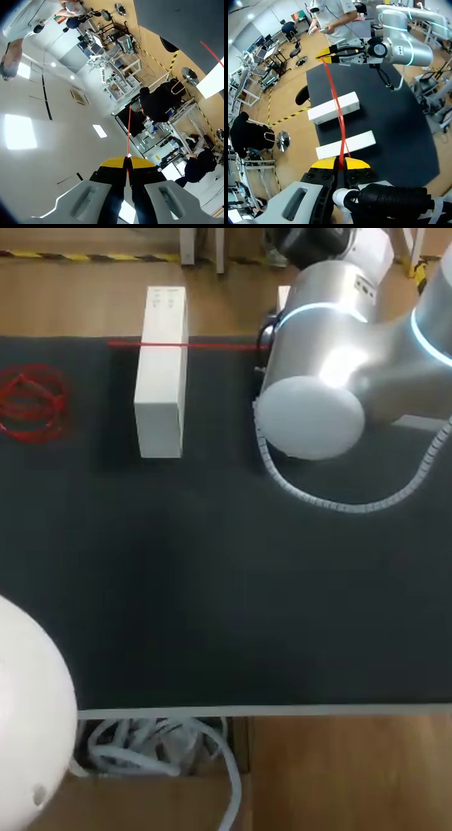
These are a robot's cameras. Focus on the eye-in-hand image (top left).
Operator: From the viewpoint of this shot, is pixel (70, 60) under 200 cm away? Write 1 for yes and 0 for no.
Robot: 0
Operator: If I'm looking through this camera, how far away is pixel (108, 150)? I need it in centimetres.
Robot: 328.3
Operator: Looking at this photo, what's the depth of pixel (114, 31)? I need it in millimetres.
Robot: 1947
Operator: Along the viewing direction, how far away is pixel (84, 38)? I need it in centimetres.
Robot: 392.0
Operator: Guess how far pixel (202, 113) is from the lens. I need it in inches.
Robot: 53.5
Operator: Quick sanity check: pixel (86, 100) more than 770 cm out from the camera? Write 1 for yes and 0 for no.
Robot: 0
